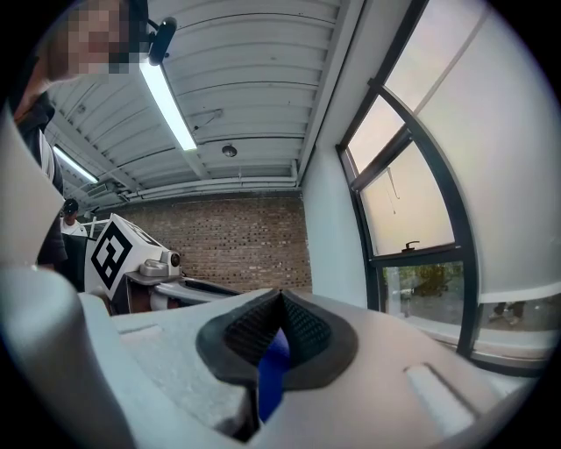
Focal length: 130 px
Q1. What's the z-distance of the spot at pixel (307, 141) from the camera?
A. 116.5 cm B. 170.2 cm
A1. B.

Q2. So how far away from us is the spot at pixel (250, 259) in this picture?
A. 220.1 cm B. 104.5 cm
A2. A.

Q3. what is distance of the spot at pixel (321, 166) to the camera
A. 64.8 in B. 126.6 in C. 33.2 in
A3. A.

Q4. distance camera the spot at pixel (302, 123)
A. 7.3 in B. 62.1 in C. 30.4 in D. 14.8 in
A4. B.

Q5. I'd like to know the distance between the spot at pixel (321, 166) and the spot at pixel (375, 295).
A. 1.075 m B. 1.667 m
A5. B.

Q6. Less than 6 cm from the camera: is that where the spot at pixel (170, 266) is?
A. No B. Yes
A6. A.

